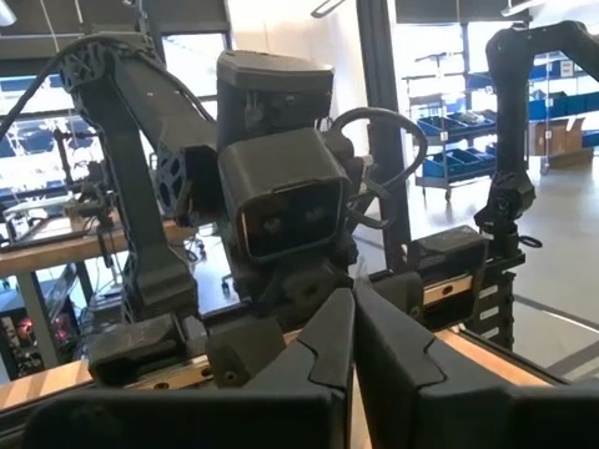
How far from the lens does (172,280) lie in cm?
48.9

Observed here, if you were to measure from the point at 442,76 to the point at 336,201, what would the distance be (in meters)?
5.02

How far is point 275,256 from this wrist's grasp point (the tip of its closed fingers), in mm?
83

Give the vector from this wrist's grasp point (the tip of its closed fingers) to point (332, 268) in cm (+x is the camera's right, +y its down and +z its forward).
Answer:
(0.1, 0.1, 8.6)

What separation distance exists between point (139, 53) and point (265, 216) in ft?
0.99

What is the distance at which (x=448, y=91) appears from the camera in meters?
4.62

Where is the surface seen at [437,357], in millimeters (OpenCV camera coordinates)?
(23, 22, 66)

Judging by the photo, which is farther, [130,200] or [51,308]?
[51,308]

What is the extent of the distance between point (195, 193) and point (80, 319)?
261.5 centimetres

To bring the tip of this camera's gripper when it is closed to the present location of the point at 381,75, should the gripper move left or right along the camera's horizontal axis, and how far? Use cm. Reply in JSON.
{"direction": "right", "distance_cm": 10.1}

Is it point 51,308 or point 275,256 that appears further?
point 51,308

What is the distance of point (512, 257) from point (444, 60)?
451.3cm

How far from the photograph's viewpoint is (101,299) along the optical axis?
8.918 feet

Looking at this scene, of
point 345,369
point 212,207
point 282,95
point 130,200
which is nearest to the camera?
point 345,369

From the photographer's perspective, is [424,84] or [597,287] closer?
[597,287]

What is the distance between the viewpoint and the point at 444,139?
14.619 ft

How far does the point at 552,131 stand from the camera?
4916 mm

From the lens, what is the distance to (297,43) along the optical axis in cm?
399.6

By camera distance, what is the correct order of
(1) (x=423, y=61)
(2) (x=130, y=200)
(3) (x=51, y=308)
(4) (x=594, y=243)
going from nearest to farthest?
(2) (x=130, y=200) → (3) (x=51, y=308) → (4) (x=594, y=243) → (1) (x=423, y=61)

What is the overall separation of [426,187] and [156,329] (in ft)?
15.56

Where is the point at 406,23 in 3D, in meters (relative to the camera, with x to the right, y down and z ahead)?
(1.186, -2.235, 4.425)

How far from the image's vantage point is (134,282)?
1.543 ft

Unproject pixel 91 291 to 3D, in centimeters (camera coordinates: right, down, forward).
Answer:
(-140.2, 45.2, 278.1)

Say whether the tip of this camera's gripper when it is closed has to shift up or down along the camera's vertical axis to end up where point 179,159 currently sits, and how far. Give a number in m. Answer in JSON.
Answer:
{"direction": "up", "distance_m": 0.063}

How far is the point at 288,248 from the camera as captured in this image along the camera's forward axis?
18.8cm

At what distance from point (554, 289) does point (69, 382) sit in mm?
2521

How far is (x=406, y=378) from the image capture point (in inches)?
2.45
